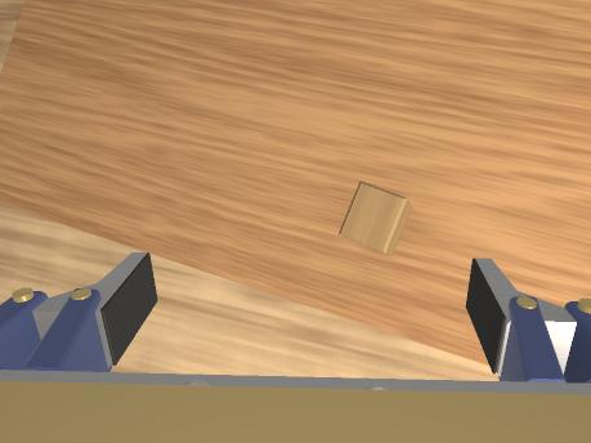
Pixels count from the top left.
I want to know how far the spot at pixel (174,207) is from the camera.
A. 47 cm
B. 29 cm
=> B
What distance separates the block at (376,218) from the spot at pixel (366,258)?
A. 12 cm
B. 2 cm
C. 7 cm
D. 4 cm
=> D
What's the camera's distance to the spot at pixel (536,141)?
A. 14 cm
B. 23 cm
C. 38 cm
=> B
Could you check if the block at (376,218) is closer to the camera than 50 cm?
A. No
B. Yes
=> B
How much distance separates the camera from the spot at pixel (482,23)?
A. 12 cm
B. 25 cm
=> B
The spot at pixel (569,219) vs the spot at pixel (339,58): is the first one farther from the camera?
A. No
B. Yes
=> A
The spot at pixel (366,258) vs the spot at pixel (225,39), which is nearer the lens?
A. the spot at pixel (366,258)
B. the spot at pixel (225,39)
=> A
